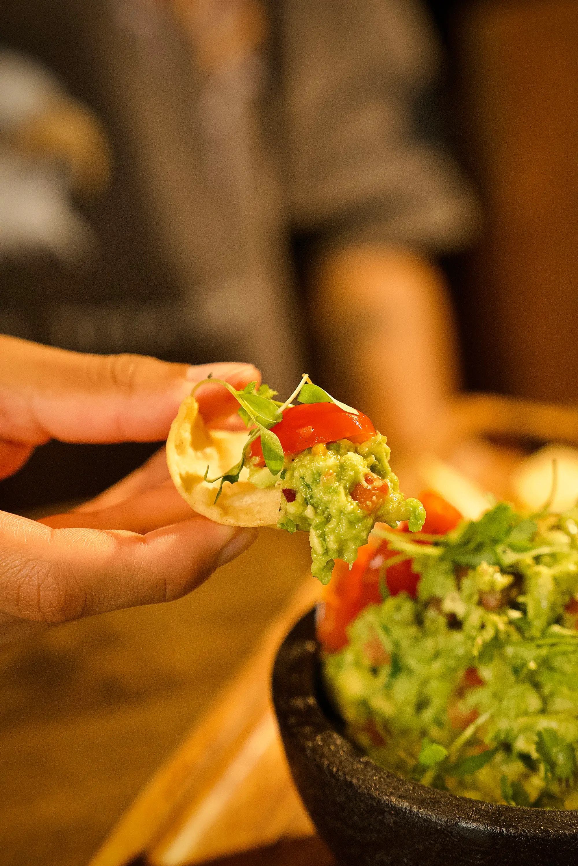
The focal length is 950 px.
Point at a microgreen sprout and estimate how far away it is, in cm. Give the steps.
Location: (264, 420)
Edges: (204, 475), (309, 380)
Size in pixels = √((309 − 204)² + (475 − 380)²) = 142 px
True size ≈ 3.6 cm
Depth = focal length × true size ÷ size in pixels = 950 × 3.6 ÷ 142 = 24.1 cm
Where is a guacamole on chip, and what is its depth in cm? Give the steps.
Location: (291, 471)
Edges: (170, 435), (423, 509)
Size in pixels = √((423 − 170)² + (509 − 435)²) = 264 px
True size ≈ 6.5 cm
Depth = focal length × true size ÷ size in pixels = 950 × 6.5 ÷ 264 = 23.4 cm
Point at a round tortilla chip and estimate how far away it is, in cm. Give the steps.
Location: (218, 461)
Edges: (173, 421), (258, 525)
Size in pixels = √((258 − 173)² + (525 − 421)²) = 134 px
True size ≈ 3.6 cm
Depth = focal length × true size ÷ size in pixels = 950 × 3.6 ÷ 134 = 25.5 cm
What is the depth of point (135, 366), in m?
0.289
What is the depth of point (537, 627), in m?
0.241
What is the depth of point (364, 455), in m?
0.236
